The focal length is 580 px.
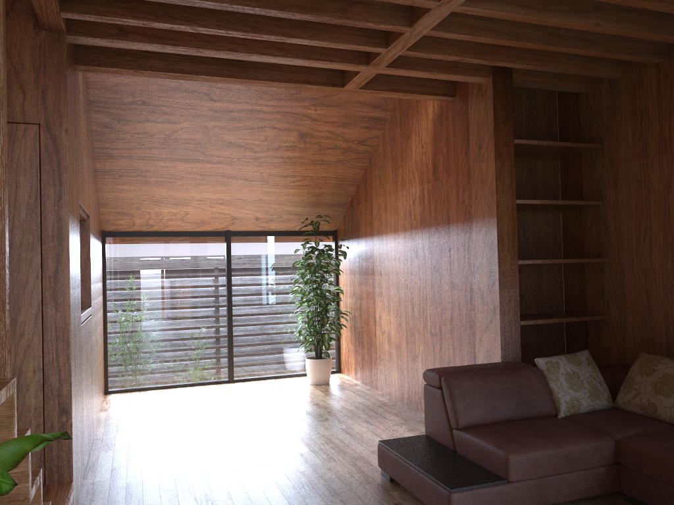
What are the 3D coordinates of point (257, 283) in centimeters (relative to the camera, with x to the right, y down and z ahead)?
(-93, 28, 610)

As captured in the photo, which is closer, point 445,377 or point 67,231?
point 67,231

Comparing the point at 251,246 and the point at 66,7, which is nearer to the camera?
the point at 66,7

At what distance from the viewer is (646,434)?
2.76 metres

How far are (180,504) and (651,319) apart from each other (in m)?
2.87

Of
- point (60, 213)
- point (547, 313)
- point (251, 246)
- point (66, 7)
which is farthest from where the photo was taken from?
point (251, 246)

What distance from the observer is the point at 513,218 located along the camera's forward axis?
362cm

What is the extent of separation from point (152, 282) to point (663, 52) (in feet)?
15.3

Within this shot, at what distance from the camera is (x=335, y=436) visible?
395 cm

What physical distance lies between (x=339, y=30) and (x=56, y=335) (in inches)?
80.2

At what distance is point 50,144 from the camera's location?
2735mm

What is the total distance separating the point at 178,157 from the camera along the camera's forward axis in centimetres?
495

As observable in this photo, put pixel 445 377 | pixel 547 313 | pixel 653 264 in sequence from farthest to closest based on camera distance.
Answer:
pixel 547 313, pixel 653 264, pixel 445 377

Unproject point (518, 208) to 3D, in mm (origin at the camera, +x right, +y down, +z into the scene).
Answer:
(1158, -322, 3934)

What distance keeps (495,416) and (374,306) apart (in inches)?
97.9

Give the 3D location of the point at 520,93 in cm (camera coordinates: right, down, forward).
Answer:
(124, -116, 417)

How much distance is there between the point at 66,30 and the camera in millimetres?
2777

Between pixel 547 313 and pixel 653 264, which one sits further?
pixel 547 313

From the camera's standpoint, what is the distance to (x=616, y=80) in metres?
3.76

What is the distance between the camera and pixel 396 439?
3222mm

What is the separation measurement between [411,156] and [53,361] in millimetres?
2993

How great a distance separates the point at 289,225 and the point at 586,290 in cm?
314

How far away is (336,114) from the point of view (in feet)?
16.0
